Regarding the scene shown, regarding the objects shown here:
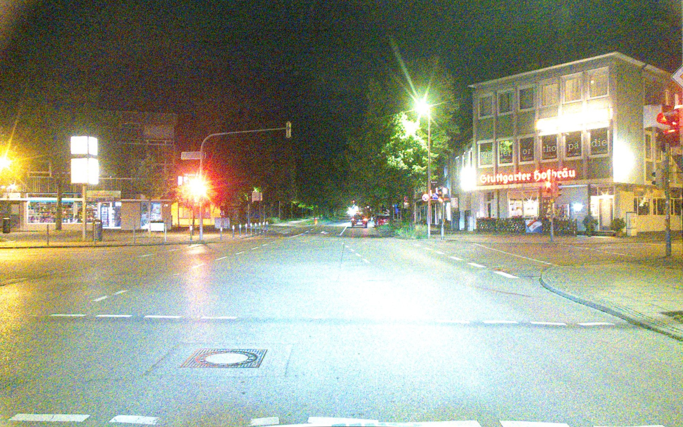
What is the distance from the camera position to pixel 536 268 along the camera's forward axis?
655 inches

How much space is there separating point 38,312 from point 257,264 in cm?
862

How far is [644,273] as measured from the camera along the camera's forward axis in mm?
13984

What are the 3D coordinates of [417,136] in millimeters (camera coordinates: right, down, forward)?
(5117, -5156, 41956)

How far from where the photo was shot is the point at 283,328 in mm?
7628

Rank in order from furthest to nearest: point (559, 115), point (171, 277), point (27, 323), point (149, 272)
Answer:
point (559, 115), point (149, 272), point (171, 277), point (27, 323)

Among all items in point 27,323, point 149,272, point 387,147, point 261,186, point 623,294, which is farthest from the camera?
point 261,186

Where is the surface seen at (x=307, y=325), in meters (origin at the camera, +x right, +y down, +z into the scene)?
(-0.54, 1.50, 7.82)

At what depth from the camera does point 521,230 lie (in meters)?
38.1

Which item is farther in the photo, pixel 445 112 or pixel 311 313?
pixel 445 112

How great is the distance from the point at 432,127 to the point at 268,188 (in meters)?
30.9

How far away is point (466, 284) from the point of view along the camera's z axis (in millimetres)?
12571

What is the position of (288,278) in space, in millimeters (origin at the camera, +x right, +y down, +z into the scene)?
(-1368, 1529, 13396)

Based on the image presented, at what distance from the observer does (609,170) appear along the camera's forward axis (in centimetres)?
3359

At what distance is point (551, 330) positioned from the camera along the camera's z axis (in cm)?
776

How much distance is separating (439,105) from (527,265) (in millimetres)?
23495

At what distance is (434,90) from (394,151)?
18.4 ft

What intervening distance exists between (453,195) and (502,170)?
1239cm

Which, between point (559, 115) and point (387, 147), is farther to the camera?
point (387, 147)

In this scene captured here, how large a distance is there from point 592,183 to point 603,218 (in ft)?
13.9

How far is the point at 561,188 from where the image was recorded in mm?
38331

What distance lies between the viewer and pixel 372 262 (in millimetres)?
18720

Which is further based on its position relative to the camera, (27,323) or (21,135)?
(21,135)
